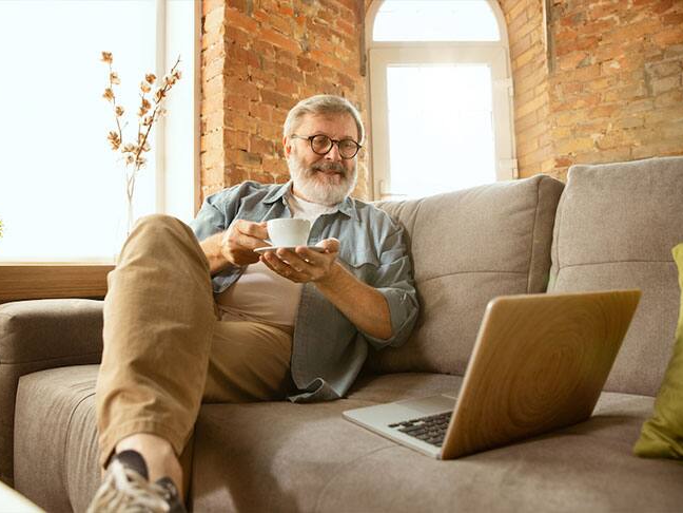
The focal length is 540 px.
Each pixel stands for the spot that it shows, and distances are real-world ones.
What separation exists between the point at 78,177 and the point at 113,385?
77.1 inches

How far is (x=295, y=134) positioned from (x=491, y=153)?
8.02 ft

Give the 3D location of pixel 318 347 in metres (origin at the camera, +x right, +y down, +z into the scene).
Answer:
(-0.05, 0.21, 1.23)

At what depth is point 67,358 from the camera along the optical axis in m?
1.47

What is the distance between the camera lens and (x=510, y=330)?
65cm

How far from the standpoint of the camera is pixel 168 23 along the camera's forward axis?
9.14ft

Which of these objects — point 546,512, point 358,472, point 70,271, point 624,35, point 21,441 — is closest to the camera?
point 546,512

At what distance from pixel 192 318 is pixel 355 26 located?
2997 millimetres

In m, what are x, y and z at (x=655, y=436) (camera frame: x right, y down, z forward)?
(0.41, 0.24, 0.72)

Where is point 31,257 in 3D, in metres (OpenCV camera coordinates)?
(-1.32, 0.00, 2.28)

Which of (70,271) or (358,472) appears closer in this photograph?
(358,472)

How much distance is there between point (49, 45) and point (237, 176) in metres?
1.01

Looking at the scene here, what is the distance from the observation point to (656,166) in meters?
1.13

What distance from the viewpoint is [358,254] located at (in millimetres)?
1408

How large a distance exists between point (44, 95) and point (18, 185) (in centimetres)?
43

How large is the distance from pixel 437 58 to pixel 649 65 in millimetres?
1279

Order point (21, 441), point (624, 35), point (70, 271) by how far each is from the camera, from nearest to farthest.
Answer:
point (21, 441) < point (70, 271) < point (624, 35)

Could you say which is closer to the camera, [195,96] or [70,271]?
[70,271]

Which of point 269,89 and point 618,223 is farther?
point 269,89

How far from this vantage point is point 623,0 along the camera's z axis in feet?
10.4

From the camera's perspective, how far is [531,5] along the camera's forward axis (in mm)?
3547

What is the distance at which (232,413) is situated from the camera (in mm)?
982

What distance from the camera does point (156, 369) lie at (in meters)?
0.81
